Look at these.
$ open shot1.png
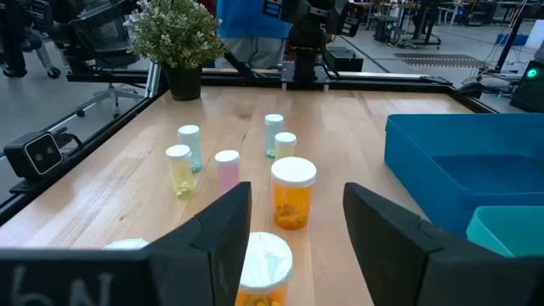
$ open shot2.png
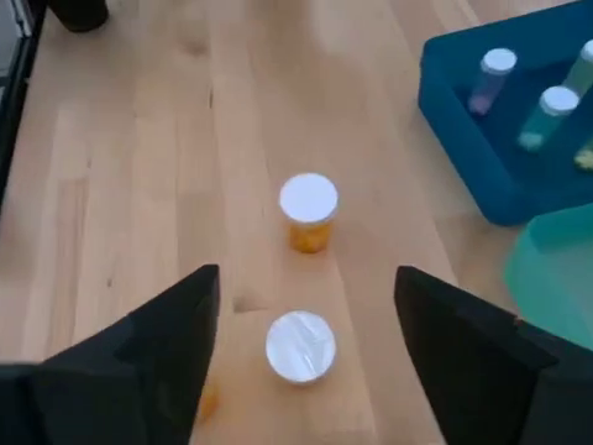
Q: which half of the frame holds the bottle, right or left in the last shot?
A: right
